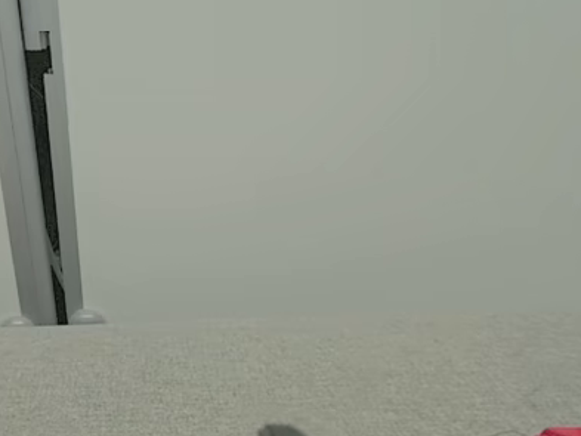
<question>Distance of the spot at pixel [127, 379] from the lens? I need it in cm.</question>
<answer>35.7 centimetres</answer>
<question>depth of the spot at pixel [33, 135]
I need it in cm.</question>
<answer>66.9 centimetres</answer>
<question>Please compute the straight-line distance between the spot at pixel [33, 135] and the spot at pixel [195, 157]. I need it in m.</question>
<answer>0.151 metres</answer>
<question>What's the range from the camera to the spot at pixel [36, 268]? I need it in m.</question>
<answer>0.701 metres</answer>
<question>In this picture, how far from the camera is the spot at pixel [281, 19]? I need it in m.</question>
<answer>0.681 metres</answer>
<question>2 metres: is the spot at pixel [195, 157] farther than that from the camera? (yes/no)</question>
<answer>No</answer>
